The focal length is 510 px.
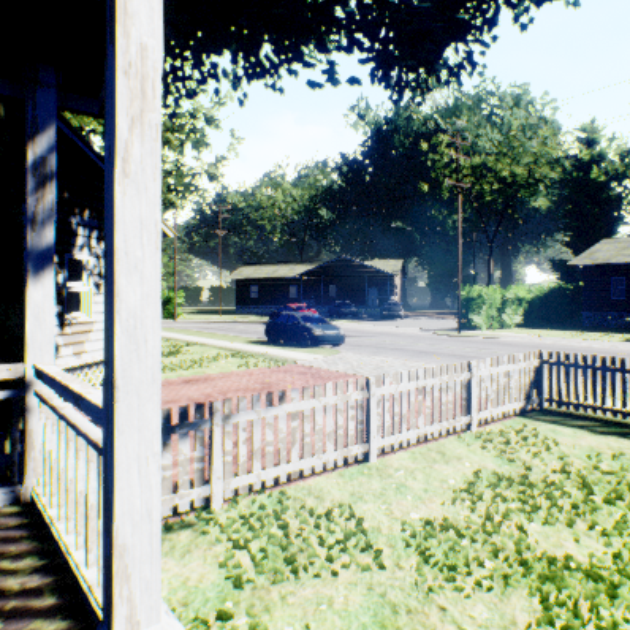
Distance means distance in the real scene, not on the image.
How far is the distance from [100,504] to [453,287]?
245ft

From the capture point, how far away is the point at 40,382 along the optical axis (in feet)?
14.6

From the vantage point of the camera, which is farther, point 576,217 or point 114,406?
point 576,217

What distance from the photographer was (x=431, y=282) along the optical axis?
7250cm

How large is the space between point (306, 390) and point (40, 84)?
15.3 feet

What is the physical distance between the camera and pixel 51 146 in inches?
173

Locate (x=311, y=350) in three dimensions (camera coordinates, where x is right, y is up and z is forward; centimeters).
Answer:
(-5, -147, 2224)

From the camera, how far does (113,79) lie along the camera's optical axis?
7.52 feet

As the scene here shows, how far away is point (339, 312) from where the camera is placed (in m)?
50.4

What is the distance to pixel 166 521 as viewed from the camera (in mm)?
6148

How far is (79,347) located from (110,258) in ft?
38.0

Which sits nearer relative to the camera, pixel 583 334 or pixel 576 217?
pixel 583 334

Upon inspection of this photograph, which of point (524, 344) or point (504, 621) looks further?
point (524, 344)

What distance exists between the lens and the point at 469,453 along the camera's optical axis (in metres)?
8.10

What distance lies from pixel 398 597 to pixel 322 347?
1896 cm

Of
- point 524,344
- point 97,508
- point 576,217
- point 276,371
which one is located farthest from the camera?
point 576,217

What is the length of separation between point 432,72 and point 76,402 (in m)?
8.64

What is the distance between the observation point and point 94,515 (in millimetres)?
3064

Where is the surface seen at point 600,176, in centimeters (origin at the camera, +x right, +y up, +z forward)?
(3344, 1622, 5442)

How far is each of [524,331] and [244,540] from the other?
29333 millimetres

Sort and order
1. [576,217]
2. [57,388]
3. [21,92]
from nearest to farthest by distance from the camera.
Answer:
[57,388], [21,92], [576,217]

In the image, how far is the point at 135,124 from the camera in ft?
7.53

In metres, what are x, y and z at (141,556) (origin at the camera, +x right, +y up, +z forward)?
(-0.73, -1.04, 2.40)
